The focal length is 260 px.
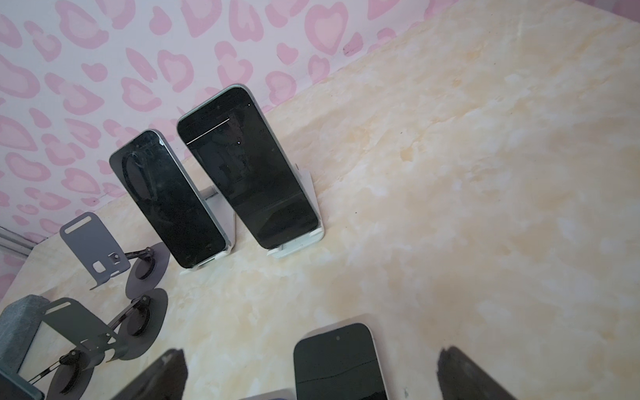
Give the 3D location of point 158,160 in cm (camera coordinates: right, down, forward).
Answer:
(-17.5, -4.0, 28.1)

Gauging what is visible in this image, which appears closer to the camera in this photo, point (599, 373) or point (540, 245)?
point (599, 373)

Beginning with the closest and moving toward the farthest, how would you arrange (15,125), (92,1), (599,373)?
(599,373) → (92,1) → (15,125)

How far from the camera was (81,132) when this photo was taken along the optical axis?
0.51 metres

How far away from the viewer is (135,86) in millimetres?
469

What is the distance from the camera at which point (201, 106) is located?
0.21 m

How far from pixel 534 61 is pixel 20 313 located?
803 mm

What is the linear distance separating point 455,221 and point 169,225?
304 millimetres

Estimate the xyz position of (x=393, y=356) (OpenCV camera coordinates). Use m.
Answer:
(0.055, 0.111, 0.198)

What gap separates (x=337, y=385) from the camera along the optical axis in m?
0.19

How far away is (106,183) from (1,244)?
334 mm

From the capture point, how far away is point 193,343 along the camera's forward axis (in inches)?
10.89

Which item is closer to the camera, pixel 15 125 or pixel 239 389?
pixel 239 389

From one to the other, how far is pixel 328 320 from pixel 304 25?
1.417ft

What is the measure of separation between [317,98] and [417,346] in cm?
37.4

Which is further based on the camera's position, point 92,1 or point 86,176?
point 86,176

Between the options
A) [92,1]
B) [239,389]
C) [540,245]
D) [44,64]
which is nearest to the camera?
[540,245]

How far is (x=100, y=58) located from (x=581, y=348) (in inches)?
25.99

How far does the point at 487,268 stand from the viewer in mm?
208

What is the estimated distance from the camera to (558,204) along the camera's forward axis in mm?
214

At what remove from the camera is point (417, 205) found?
0.26 metres

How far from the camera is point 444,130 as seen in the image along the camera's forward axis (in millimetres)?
301

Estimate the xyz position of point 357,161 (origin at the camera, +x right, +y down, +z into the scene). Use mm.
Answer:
(45, -43, 329)
